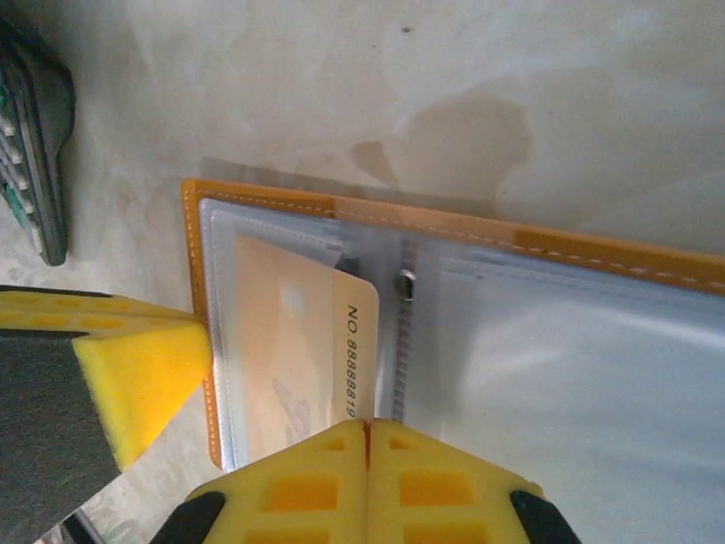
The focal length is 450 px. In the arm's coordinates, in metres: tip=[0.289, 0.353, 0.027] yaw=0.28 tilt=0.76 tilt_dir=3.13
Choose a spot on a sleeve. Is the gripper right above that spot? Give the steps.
Sleeve: pixel (283, 340)
Where the gripper would land: (407, 416)
Offset right in the image ≈ -0.037 m
Offset up in the image ≈ 0.011 m
Image right, in the arm's axes = (cos(yaw), sin(yaw)) = (cos(0.28), sin(0.28)) = (0.961, 0.276)
Image up, in the arm's axes = (-sin(yaw), cos(yaw)) = (-0.276, 0.961)
Move = offset right × image right + offset up × image up = -0.037 × (0.961, 0.276) + 0.011 × (-0.276, 0.961) = (-0.039, 0.000) m
New position = tip + move = (0.289, 0.353) + (-0.039, 0.000) = (0.250, 0.353) m
Length of the move = √((-0.039)² + 0.000²) = 0.039 m
Lined up (within 0.02 m)? 0.039 ≥ 0.02, so no
